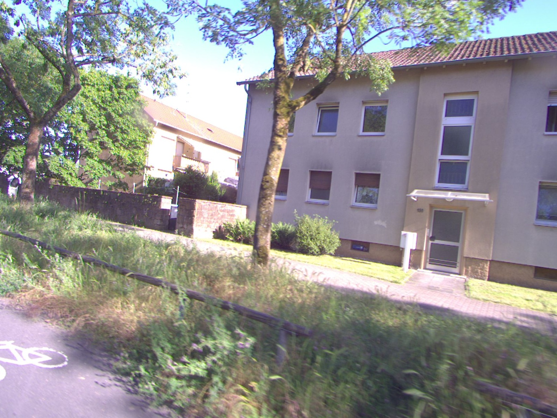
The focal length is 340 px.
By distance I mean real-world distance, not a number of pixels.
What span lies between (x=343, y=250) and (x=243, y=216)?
15.7 ft

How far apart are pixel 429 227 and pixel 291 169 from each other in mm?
6096

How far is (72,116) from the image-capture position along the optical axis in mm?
21259

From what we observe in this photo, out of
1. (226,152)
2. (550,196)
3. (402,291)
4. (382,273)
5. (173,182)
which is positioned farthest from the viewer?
(226,152)

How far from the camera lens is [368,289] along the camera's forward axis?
295 inches

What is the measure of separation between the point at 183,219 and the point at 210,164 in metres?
23.2

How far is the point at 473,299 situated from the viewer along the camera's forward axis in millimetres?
7769

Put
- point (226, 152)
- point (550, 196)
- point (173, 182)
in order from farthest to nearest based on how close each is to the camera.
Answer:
point (226, 152)
point (173, 182)
point (550, 196)

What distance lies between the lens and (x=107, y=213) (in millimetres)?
16190

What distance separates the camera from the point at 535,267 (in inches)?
415

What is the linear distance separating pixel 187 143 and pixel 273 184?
27063 millimetres

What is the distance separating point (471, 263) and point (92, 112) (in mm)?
23156

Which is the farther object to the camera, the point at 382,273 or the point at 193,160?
the point at 193,160

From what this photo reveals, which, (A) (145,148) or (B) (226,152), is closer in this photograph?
(A) (145,148)

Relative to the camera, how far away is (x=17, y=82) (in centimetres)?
1042

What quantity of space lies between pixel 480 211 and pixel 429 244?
1974 mm

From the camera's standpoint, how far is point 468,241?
11.2m

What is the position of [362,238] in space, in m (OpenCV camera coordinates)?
(3.29, 1.12, 13.24)

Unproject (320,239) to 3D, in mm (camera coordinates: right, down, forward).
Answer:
(1443, 1008, 11583)

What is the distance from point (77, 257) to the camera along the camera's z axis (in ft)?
18.7

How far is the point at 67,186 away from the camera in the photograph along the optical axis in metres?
21.8

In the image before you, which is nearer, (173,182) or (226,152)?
(173,182)

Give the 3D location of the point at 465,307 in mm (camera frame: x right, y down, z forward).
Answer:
(3842, 1940, 6823)
